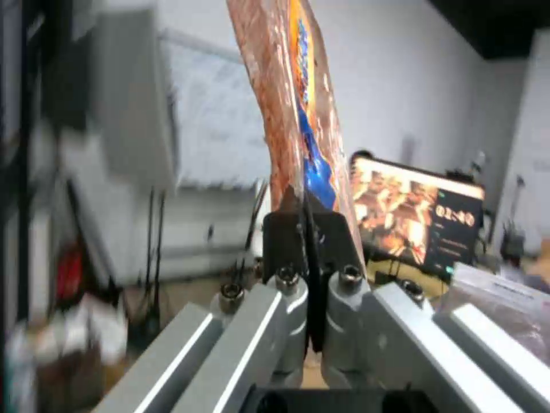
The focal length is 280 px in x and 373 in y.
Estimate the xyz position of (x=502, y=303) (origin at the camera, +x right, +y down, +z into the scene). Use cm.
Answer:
(38.7, 12.2, 47.0)

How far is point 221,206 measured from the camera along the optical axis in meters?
3.201

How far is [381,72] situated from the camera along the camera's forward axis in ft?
13.132

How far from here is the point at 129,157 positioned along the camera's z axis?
5.101ft

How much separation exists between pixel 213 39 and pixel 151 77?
1.641 metres

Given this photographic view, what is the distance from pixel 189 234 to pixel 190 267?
10.64 inches

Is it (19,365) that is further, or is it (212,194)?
(212,194)

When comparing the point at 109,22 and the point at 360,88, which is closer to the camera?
the point at 109,22

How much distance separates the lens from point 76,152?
2255 millimetres

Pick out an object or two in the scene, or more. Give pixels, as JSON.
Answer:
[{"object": "tray", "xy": [298, 115]}]

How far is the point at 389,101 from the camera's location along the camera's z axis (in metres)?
4.211

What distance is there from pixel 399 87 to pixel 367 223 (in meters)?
3.467

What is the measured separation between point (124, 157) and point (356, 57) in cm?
314.0

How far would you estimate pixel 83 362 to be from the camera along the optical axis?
2.712 ft

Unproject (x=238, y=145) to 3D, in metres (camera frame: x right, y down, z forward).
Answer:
(-0.394, -0.510, 3.033)

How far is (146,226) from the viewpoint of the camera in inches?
107.46

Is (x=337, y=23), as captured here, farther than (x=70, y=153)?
Yes

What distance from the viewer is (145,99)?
1.342 meters
